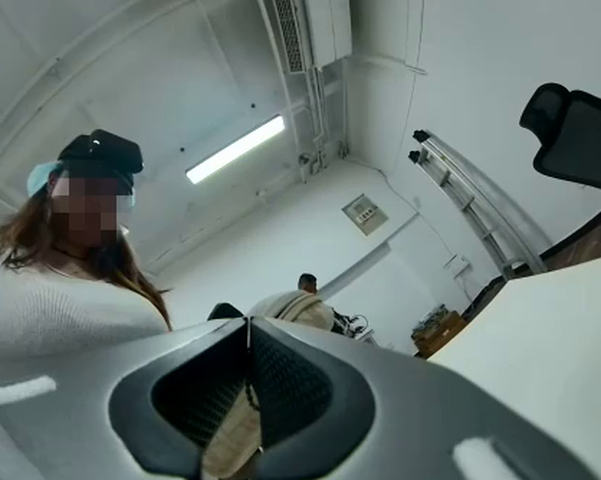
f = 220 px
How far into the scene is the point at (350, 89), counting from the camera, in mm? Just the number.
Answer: 2509
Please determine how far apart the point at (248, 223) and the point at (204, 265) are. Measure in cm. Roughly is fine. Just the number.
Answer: 92
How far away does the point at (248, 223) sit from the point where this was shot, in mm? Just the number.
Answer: 3232
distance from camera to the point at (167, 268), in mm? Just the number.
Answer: 3083
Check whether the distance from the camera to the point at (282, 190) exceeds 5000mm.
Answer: No
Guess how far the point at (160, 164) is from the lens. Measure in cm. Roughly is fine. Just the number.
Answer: 208
